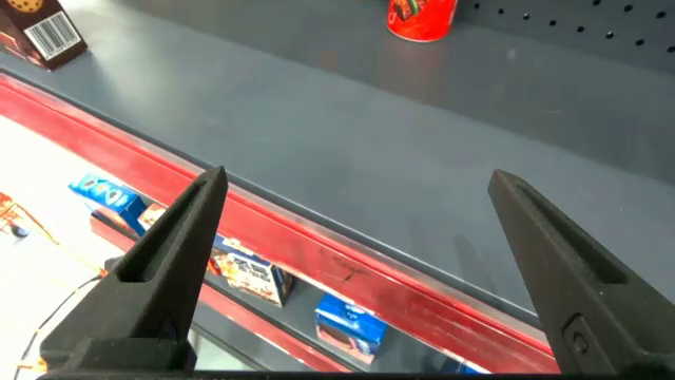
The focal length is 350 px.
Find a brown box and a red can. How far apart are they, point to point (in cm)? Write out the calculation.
Brown box: pixel (40, 37), depth ≈ 31.0 cm
Red can: pixel (418, 17), depth ≈ 35.7 cm
Gap in the image plane ≈ 35.6 cm
Depth gap = 35.7 - 31.0 = 4.7 cm
Distance = √(gap in the image plane² + depth gap²) = √(35.6² + 4.7²) = 35.9 cm
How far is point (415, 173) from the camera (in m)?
0.25
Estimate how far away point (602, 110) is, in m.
0.29
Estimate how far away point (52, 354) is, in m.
0.06
